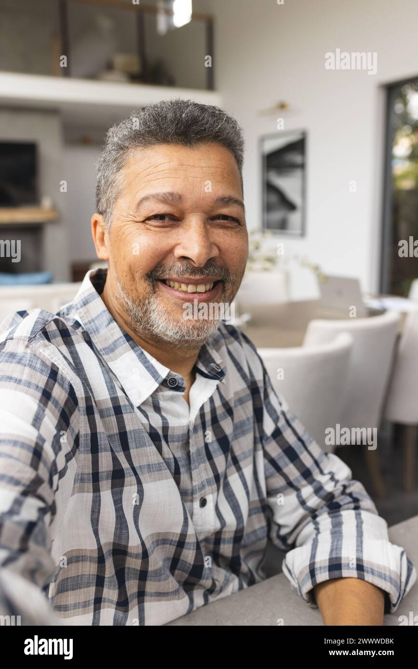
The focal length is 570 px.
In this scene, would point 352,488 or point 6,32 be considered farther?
point 6,32

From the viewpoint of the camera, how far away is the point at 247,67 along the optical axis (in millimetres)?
6781

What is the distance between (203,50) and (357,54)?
9.48 feet

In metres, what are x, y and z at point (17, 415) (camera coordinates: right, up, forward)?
(-0.21, -0.09, 0.63)

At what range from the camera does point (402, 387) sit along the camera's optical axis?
2766 millimetres

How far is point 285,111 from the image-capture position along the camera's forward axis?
6.21m

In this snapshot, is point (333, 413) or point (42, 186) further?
point (42, 186)

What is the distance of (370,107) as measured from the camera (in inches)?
203

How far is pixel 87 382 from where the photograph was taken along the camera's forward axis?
79cm

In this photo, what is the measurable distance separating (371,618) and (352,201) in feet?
16.7

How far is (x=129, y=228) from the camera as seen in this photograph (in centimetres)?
85

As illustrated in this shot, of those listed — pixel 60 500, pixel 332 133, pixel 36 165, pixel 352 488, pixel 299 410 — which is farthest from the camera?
pixel 36 165

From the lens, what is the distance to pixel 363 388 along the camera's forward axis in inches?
97.7

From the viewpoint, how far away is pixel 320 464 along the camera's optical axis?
107cm

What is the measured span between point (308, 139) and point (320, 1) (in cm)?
128

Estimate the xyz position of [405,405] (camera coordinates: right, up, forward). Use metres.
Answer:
(0.96, -0.35, 2.77)

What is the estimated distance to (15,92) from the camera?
6.01 metres

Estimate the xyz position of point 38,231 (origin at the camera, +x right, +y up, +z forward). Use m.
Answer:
(-2.26, 1.36, 7.51)

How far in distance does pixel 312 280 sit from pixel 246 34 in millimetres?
3114

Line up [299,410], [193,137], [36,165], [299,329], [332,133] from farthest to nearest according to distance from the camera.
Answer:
[36,165], [332,133], [299,329], [299,410], [193,137]

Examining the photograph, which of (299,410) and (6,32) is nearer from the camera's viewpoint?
(299,410)

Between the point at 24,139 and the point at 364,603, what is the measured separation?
730cm

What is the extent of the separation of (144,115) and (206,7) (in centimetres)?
754
